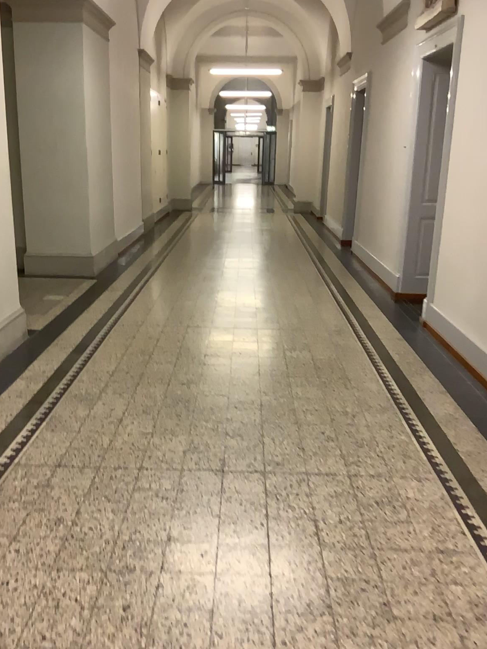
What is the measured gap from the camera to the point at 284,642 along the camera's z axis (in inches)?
83.0

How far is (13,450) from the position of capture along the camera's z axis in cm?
333

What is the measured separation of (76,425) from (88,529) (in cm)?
105

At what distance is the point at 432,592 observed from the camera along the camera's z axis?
93.6 inches

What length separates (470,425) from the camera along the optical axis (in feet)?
12.6

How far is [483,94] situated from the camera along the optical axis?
4702mm

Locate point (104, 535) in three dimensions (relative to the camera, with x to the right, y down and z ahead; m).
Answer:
(-0.55, 0.84, 2.64)

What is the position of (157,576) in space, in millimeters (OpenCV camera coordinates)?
(-307, 907, 2407)

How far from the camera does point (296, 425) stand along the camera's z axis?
12.4ft

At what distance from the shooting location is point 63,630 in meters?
2.12

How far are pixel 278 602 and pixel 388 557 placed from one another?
515 mm

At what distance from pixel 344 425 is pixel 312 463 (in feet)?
1.77

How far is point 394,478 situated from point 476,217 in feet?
7.94

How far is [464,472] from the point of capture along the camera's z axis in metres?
3.26

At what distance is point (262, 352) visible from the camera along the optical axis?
4971 mm

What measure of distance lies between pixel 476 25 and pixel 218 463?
11.6ft

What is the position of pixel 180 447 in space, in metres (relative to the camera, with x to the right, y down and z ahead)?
(-0.33, 0.63, 3.44)
